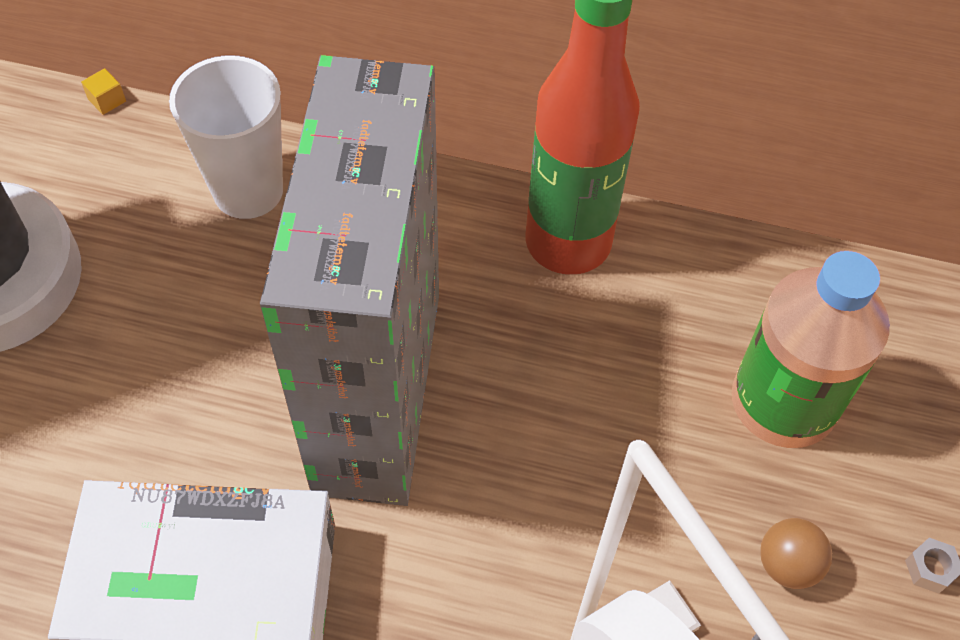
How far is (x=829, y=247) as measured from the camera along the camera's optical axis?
31.76 inches

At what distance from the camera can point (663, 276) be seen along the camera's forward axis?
2.597ft

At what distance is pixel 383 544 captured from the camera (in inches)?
27.16

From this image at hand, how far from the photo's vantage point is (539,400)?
29.18 inches

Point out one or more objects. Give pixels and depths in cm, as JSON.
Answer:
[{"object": "cup", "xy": [229, 109], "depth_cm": 78.8}, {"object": "ball", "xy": [796, 553], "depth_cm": 65.2}]

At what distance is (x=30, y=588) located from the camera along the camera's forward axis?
2.205 ft

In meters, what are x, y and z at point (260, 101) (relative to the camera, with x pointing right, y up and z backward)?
(-0.146, 0.145, -0.777)

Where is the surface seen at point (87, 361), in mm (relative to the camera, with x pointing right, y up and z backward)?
(-251, -27, -749)

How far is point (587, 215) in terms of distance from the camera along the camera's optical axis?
734 mm

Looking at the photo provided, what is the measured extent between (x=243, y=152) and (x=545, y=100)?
0.198 meters

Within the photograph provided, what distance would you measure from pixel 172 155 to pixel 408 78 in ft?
1.019

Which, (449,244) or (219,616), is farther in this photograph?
(449,244)

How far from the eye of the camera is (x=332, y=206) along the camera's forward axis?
545mm

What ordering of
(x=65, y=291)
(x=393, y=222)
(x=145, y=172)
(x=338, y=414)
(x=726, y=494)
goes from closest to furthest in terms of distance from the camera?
1. (x=393, y=222)
2. (x=338, y=414)
3. (x=726, y=494)
4. (x=65, y=291)
5. (x=145, y=172)

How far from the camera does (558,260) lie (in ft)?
2.556

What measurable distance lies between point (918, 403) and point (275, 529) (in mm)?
410

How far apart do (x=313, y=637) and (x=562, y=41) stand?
1.955ft
